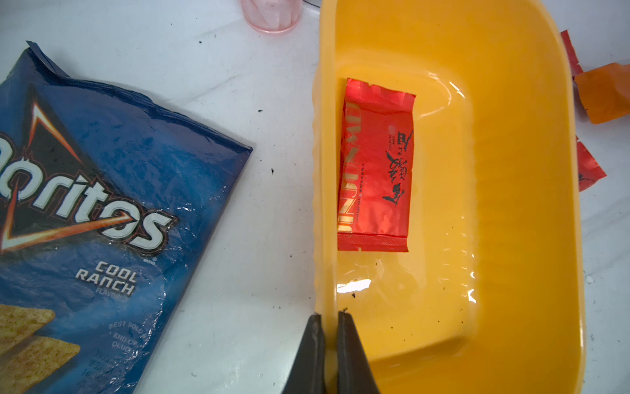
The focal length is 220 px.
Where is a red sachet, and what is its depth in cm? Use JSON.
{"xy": [377, 142], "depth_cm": 15.6}
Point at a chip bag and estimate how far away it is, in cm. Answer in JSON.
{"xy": [119, 177], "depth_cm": 15.0}
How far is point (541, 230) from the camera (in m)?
0.15
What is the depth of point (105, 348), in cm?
13.6
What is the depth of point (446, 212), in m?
0.19
